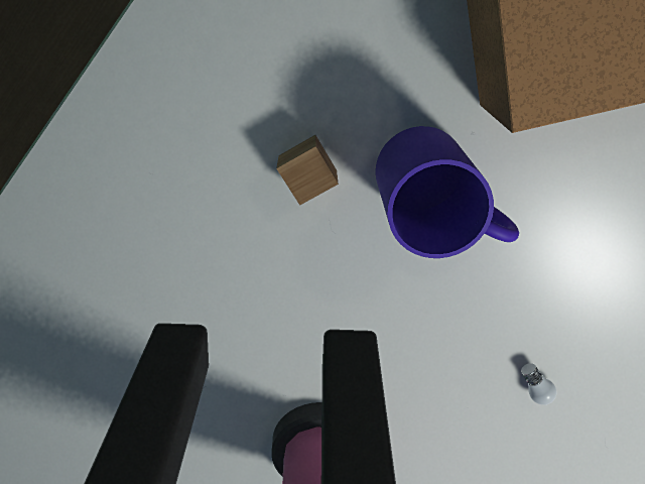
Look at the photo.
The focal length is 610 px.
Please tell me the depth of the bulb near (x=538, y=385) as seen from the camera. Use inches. That's 20.7 inches.
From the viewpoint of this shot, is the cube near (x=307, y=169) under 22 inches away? Yes
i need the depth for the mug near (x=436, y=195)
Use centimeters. The camera is 46.7 centimeters from the mug near (x=436, y=195).
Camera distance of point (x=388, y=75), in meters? I'd say 0.433 meters.
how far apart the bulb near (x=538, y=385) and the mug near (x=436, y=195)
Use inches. Best guess: 7.7 inches.
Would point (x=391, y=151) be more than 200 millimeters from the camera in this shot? Yes
